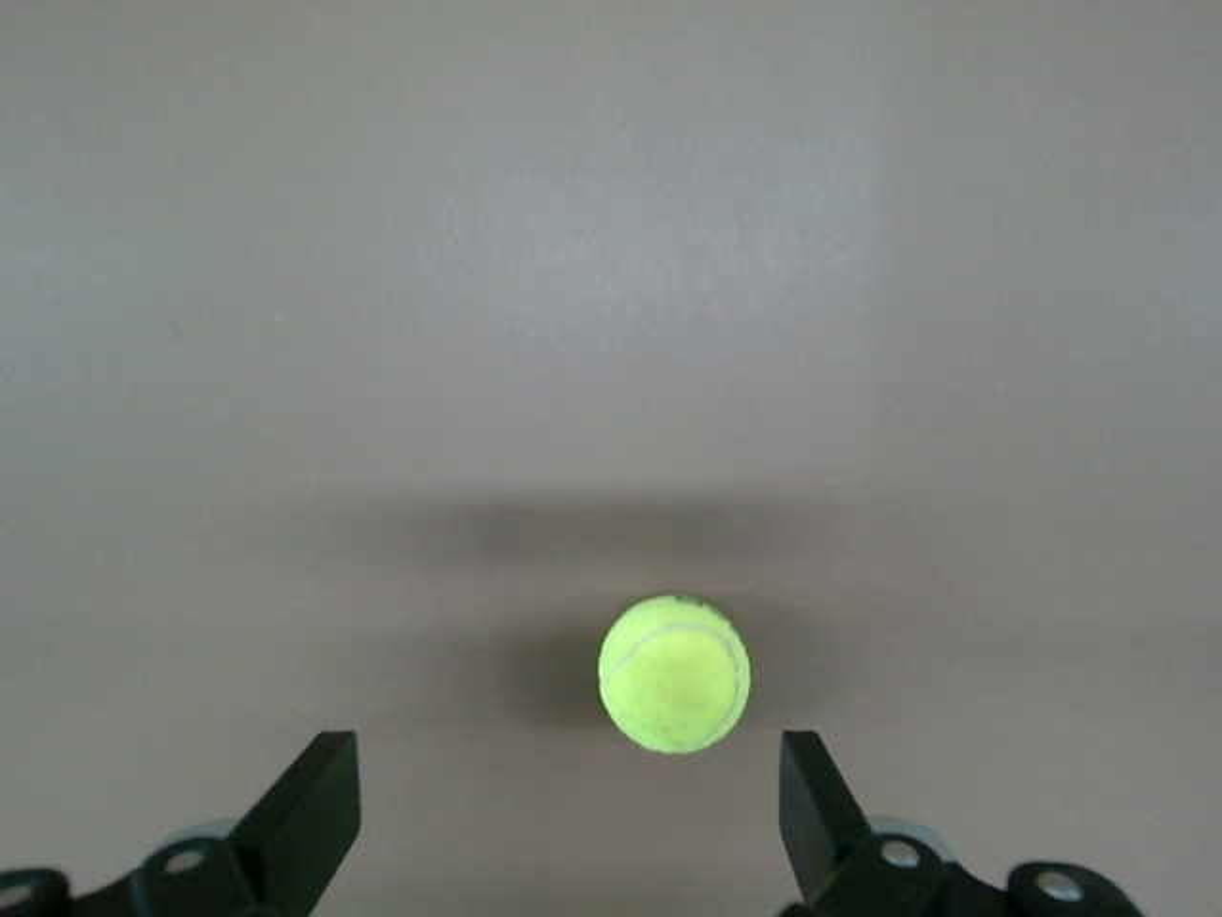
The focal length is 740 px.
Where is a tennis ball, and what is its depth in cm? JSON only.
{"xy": [673, 660], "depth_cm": 30.3}
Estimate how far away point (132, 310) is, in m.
0.332
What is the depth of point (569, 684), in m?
0.354
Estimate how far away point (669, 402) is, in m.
0.336
